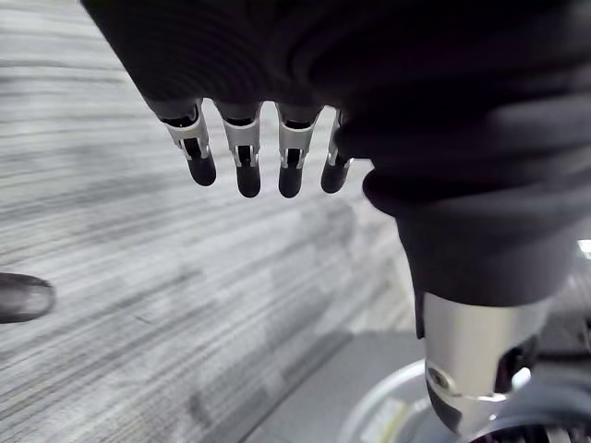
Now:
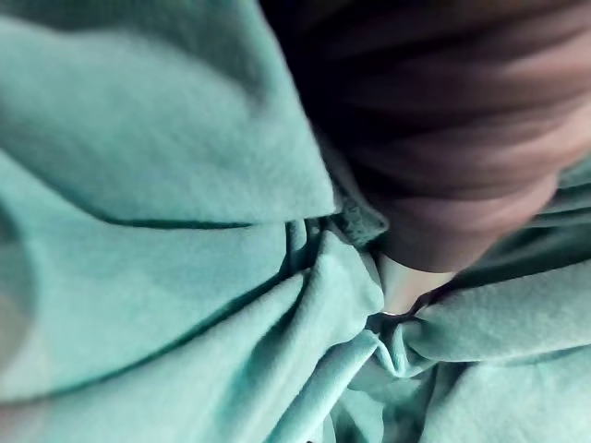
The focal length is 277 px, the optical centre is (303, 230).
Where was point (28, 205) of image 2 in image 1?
out of view
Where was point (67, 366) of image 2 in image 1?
out of view
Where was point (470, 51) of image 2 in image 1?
moved
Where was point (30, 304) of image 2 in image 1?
out of view
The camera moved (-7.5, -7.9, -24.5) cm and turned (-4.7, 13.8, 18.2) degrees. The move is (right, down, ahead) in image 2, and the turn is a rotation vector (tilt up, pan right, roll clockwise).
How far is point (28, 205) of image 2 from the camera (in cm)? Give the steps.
Same point in image 1: out of view, so can't triangulate
Depth ~ 4.2 cm
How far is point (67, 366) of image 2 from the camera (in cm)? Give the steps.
Same point in image 1: out of view, so can't triangulate
Depth ~ 4.4 cm
